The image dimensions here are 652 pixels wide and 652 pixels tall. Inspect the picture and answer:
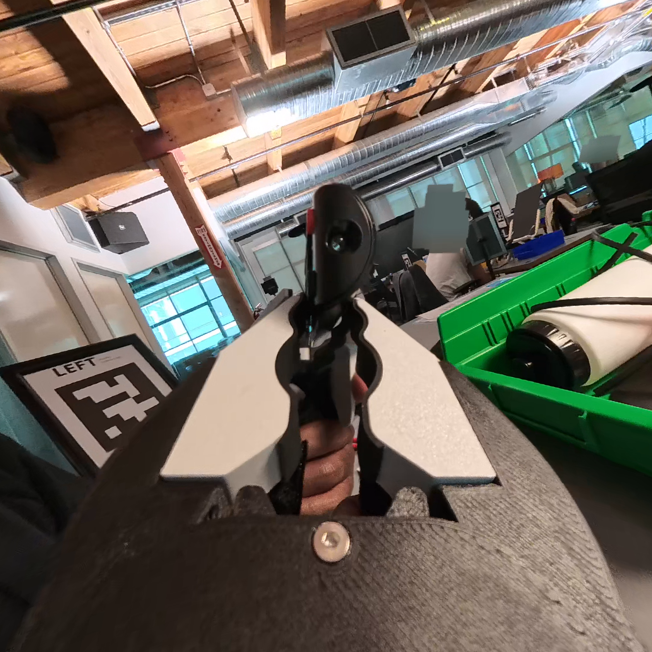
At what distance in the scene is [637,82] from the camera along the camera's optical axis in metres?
4.838

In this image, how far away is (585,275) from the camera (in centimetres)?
32.3

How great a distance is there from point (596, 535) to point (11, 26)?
8.909 ft

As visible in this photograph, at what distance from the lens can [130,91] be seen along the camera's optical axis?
248.6 centimetres

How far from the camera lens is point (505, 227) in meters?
3.384

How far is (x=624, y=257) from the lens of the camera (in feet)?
1.089

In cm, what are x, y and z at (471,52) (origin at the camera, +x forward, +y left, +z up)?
(296.4, -140.6, 262.6)

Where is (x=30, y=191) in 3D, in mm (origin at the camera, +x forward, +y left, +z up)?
(2856, 2640, 1205)

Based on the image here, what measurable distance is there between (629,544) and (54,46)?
3624mm

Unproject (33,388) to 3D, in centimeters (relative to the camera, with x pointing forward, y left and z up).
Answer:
(54.0, 49.4, -10.5)

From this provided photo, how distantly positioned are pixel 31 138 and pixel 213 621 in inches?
152.09

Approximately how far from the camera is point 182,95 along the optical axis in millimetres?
2961

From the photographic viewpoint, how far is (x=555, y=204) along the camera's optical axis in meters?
4.138

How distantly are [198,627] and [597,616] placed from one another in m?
0.058

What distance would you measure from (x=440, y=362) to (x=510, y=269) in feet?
8.358

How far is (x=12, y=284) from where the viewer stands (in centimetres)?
242.4

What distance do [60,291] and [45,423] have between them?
3.154 meters

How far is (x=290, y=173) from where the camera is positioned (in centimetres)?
463.6
